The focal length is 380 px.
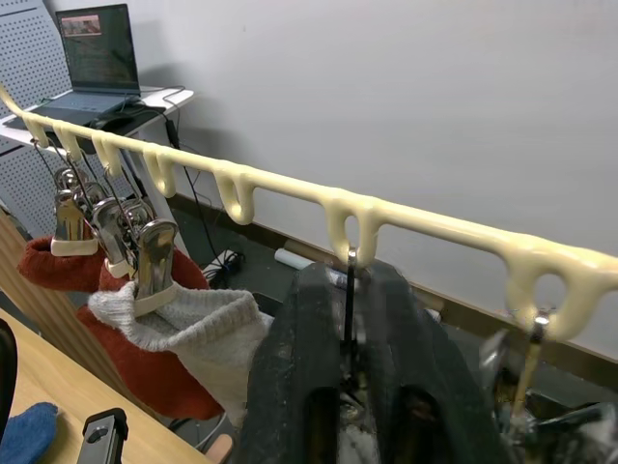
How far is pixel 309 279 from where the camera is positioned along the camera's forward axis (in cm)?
8.4

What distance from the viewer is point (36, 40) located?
3.772 ft

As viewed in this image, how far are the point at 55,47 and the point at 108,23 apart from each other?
29.2cm

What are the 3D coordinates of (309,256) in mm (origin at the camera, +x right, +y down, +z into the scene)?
(7, 89, 1248)

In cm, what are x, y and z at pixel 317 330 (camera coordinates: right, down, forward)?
(0.2, 1.8, 6.9)

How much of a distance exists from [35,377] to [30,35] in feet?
3.979

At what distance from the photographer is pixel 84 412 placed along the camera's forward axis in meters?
0.337

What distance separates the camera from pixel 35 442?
0.295 meters

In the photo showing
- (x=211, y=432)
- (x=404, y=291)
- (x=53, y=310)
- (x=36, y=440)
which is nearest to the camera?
(x=404, y=291)

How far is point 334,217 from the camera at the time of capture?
0.307 feet

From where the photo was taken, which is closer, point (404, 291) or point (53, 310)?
point (404, 291)

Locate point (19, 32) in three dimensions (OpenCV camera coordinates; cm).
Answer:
(-86.3, -59.3, 111.6)

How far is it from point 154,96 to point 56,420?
950 millimetres

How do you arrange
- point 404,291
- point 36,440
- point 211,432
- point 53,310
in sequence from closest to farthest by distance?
1. point 404,291
2. point 36,440
3. point 53,310
4. point 211,432

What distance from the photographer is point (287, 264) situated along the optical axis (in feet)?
4.185

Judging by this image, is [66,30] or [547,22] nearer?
[547,22]

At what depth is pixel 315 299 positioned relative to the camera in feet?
0.253

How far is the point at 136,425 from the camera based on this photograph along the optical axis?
12.72 inches

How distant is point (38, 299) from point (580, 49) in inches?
35.42

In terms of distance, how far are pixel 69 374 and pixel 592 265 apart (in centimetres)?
44.4

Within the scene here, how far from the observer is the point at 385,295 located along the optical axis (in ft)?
0.260
